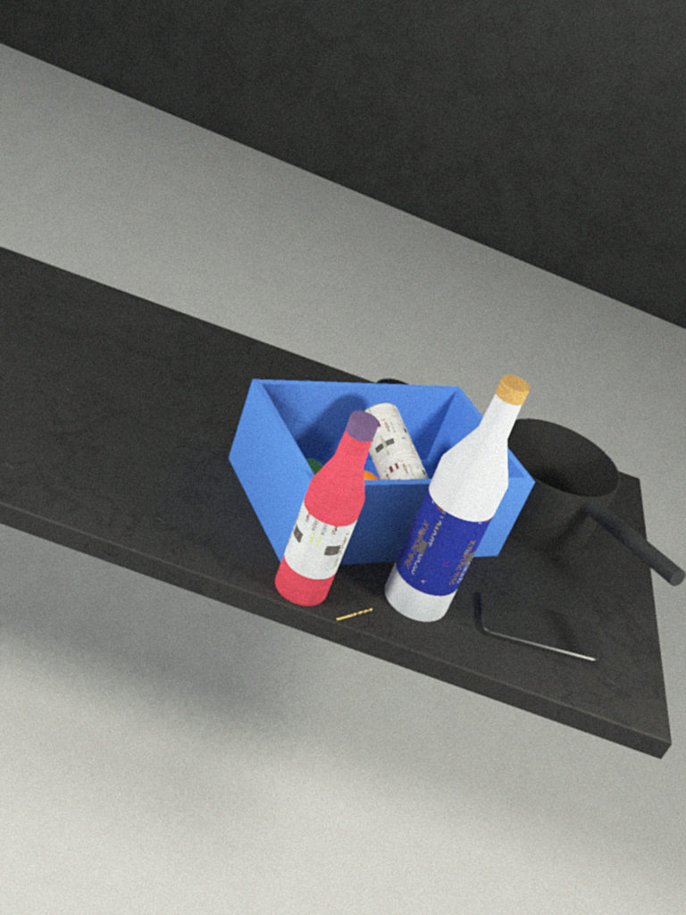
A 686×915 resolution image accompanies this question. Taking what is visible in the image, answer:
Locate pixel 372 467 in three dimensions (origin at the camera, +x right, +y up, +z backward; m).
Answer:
(0.038, -0.014, -1.433)

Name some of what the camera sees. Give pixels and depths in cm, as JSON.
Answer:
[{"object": "bottle", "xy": [455, 511], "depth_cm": 113.3}]

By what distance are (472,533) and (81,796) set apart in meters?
1.017

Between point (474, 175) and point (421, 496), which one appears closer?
point (421, 496)

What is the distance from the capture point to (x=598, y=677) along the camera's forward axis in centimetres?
123.3

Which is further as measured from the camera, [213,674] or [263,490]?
[213,674]

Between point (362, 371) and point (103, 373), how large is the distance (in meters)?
1.930

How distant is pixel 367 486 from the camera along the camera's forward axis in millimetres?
1189

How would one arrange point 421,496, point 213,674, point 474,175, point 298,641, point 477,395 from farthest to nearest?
1. point 474,175
2. point 477,395
3. point 298,641
4. point 213,674
5. point 421,496

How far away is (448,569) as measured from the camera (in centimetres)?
117.6

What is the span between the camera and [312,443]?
1386mm

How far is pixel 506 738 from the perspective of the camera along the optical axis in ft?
7.346

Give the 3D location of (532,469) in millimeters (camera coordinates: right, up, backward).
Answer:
(268, -17, -1528)

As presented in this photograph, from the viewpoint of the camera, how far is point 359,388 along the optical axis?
1.357 meters

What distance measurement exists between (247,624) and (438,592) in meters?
1.143

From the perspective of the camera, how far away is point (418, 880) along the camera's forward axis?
1.895 metres

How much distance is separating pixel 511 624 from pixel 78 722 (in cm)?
100.7

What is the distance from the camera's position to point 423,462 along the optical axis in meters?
1.483
